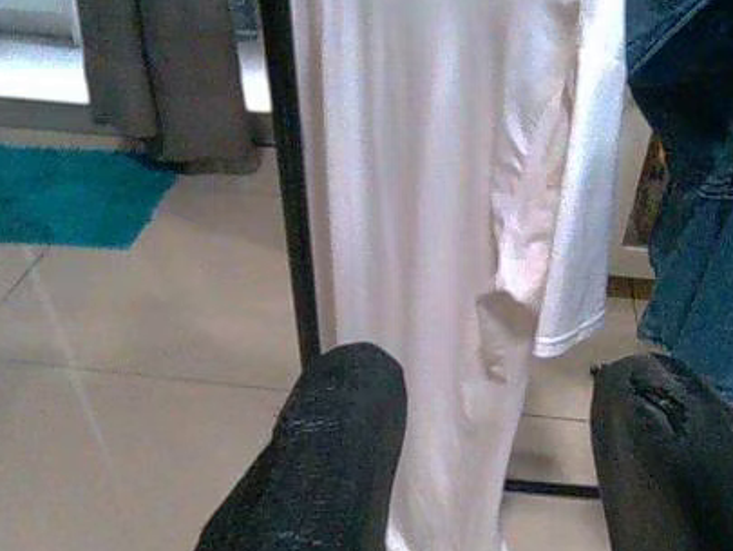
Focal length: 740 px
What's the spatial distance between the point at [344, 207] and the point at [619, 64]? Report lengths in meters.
~0.308 m
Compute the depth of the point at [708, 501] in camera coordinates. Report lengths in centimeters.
Close to 6.4 cm.
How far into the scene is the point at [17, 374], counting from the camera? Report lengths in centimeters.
Its depth is about 108.0 cm.
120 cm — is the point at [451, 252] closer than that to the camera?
yes
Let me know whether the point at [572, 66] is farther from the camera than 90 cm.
no
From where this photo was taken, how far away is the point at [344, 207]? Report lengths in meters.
0.648 m, roughly.
